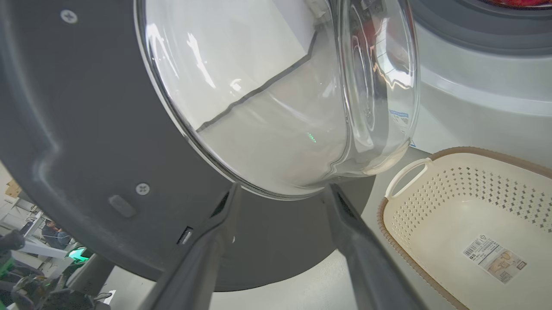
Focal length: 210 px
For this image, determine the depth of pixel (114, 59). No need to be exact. I'd say 5 in.
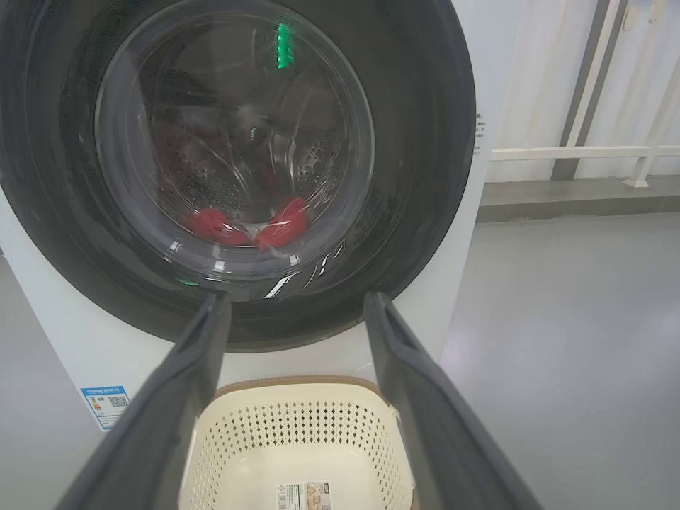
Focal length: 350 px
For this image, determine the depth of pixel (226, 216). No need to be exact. I'd say 19 in.
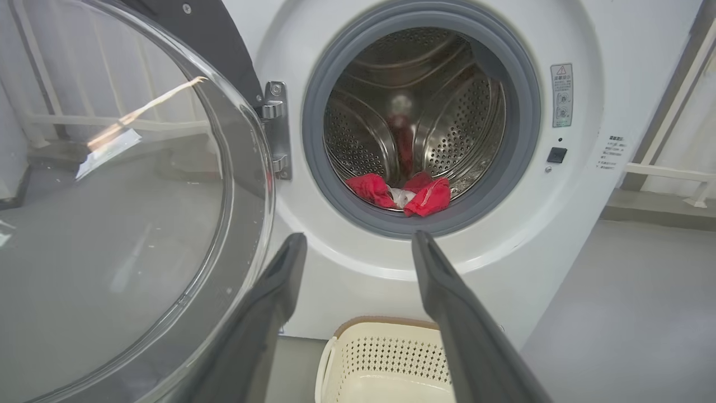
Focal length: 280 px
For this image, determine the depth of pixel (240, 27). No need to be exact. I'd say 13 in.
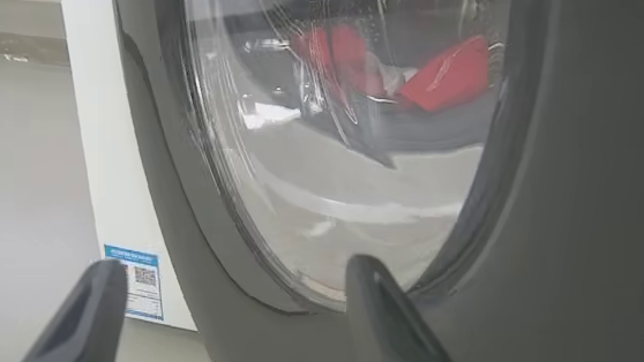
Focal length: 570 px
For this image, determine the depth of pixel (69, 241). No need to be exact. I'd say 32 in.
